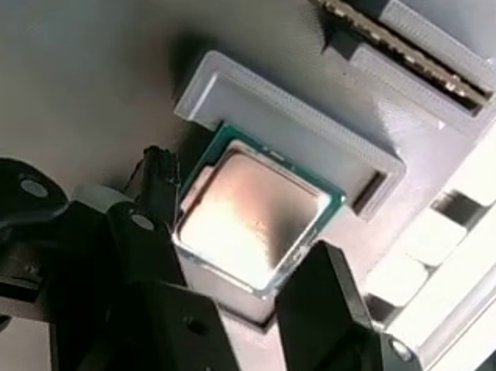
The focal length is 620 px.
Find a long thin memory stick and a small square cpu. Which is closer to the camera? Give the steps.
Long thin memory stick: at (471, 98), depth ≈ 13.2 cm
Small square cpu: at (253, 209), depth ≈ 15.8 cm
Depths: 13.2 < 15.8
Closer to the camera: long thin memory stick
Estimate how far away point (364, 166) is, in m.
0.15
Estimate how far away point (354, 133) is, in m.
0.15
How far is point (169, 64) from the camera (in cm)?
15.4
